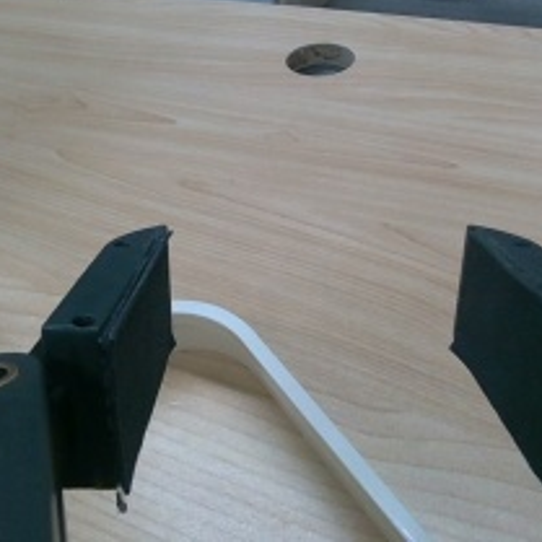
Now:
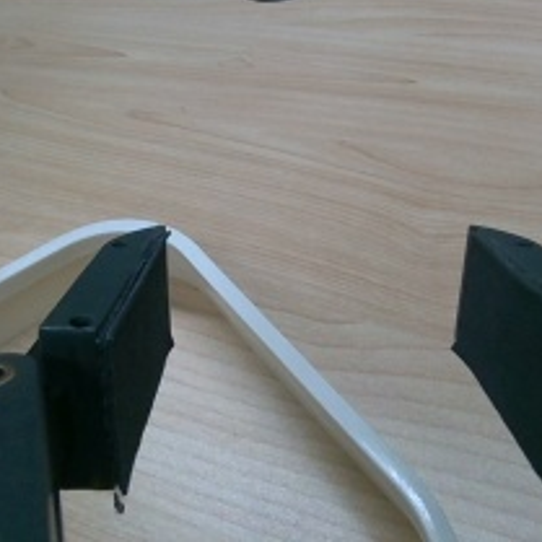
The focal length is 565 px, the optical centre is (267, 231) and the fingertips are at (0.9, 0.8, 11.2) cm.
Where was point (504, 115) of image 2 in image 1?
out of view
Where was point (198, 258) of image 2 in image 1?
[245, 332]
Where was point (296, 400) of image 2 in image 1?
[344, 488]
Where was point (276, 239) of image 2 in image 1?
[323, 321]
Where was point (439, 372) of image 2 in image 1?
[484, 468]
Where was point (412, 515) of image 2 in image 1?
out of view
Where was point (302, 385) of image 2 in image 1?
[345, 467]
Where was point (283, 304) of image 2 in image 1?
[330, 388]
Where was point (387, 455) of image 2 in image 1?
out of view
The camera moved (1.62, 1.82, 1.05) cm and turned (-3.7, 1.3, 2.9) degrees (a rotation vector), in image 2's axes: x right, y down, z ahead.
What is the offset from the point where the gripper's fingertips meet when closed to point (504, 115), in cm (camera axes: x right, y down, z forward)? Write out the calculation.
Match in image 1: out of view, so can't triangulate
Depth ≈ 27.1 cm
Right of the camera = (x - centre x) * depth / focal length = (504 - 267) * 27.1 / 565 = 11.4 cm
Down from the camera = (y - centre y) * depth / focal length = (115 - 231) * 27.1 / 565 = -5.6 cm
From the fingertips = (right, down, depth) - fingertips = (11.4, -5.6, 27.1) - (0.9, 0.8, 11.2) = (10.5, -6.4, 15.9) cm
Between the fingers? no
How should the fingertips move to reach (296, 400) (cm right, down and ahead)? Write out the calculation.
Match in image 1: (344, 488)
Lens distortion: small
Corrected for the turn = (344, 488) rotated by (3.7, -1.3, -2.9) degrees = (341, 441)
Parallax in x = 341 - 296 = 45 px
Pixels from centre = 341 - 267 = 74 px
Depth = (focal length * move right - pixels from centre * move ahead) / parallax = (565 * 1.62 - 74 * 1.05) / 45 = (915.3 - 77.7) / 45 = 837.6 / 45 = 18.6 cm
Right of the camera = (x - centre x) * depth / focal length = (296 - 267) * 18.6 / 565 = 1.0 cm
Down from the camera = (y - centre y) * depth / focal length = (400 - 231) * 18.6 / 565 = 5.6 cm
From the fingertips = (right, down, depth) - fingertips = (1.0, 5.6, 18.6) - (0.9, 0.8, 11.2) = (0.1, 4.8, 7.4) cm
Between the fingers? no
